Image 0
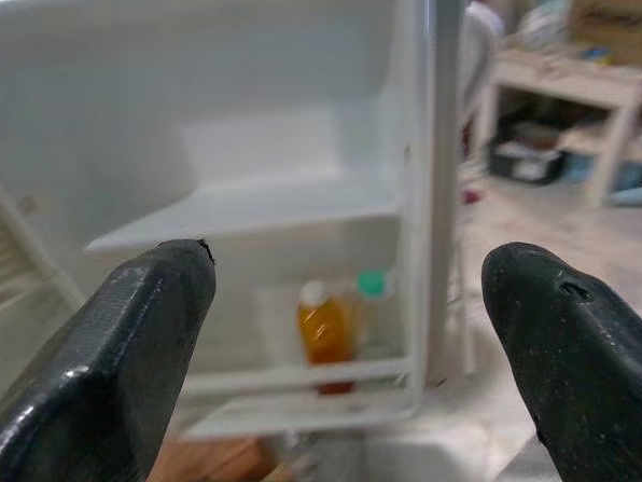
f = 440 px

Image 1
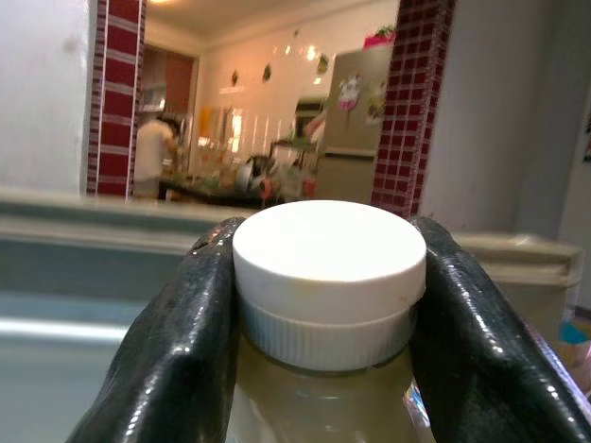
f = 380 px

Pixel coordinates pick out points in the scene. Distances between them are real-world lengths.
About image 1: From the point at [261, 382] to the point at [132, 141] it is 79.3 cm.
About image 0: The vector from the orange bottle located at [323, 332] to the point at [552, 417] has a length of 45.7 cm.
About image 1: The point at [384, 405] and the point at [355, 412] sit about 0.6 cm from each other.
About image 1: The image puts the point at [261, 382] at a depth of 7.4 cm.
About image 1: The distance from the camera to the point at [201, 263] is 7.2 cm.
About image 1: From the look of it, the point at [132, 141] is 77.1 cm from the camera.
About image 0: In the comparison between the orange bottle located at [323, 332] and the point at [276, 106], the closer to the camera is the point at [276, 106].
